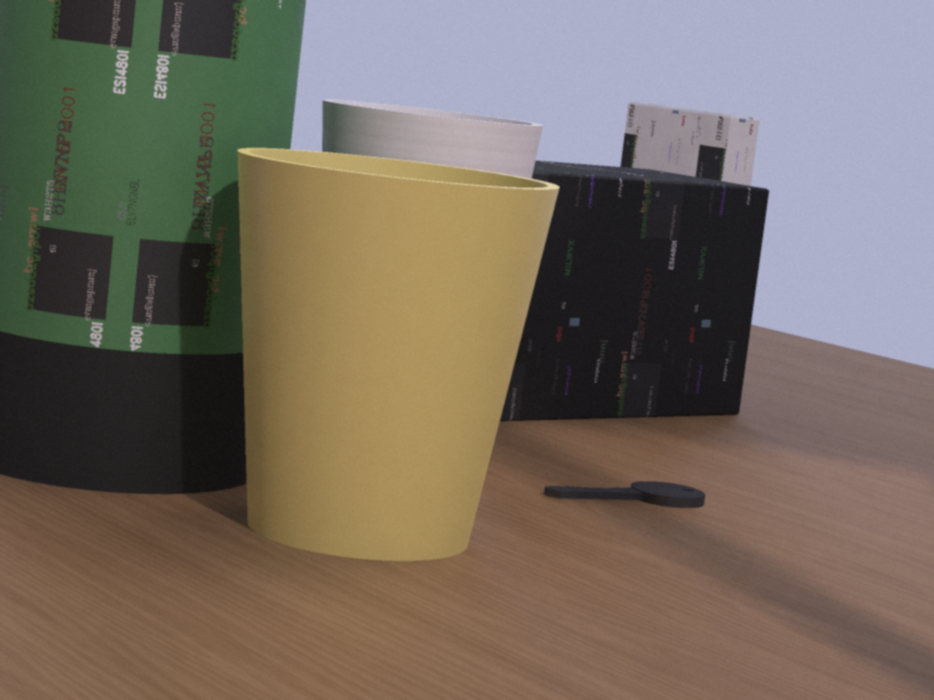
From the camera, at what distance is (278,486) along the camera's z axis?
562 mm

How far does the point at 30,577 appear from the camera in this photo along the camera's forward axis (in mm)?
502

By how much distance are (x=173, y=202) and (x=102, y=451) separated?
72 mm

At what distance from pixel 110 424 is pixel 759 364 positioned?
50.7cm

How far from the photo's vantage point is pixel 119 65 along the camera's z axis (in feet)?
1.917

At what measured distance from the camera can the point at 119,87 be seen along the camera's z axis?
0.585 m

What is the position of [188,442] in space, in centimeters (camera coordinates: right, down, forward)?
(-7.8, 2.6, 60.8)

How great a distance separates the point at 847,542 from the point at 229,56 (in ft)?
0.767

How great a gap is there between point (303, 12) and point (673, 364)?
0.276 m

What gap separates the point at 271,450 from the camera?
56.2 cm

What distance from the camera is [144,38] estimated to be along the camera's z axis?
0.584 m

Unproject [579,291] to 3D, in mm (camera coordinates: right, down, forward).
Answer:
(42, -22, 806)

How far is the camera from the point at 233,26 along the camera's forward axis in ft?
1.944

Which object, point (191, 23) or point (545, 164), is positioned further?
point (545, 164)

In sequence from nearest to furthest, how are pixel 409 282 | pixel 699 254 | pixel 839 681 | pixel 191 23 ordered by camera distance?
pixel 839 681 < pixel 409 282 < pixel 191 23 < pixel 699 254

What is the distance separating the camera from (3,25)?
0.603 metres

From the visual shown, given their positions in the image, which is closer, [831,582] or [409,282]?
[409,282]
